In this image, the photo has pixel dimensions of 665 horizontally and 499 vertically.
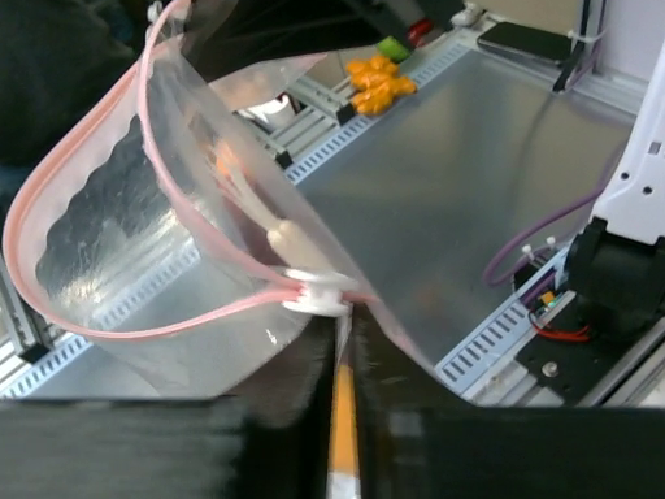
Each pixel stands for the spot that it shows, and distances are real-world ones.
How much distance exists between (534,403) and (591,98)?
43.9cm

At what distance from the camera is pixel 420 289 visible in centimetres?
57.7

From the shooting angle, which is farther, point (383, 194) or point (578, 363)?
point (383, 194)

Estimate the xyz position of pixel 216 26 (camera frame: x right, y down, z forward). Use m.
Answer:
(-0.037, -0.071, 0.167)

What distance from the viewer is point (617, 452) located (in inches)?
1.26

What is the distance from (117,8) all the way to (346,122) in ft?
5.757

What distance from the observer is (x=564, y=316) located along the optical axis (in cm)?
49.5

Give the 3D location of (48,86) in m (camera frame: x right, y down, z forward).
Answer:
(-0.494, -0.283, 0.902)

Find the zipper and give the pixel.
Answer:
(46, 174)

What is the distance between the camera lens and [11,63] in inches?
33.85

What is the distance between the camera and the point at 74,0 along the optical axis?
945mm

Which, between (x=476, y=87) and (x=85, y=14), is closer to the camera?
(x=476, y=87)

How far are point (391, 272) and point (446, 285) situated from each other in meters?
0.068

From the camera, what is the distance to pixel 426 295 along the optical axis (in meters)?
0.569

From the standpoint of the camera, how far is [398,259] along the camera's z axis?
613mm

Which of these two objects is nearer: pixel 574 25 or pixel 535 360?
pixel 535 360

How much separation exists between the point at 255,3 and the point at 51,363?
656 millimetres

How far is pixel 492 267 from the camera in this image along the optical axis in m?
0.566
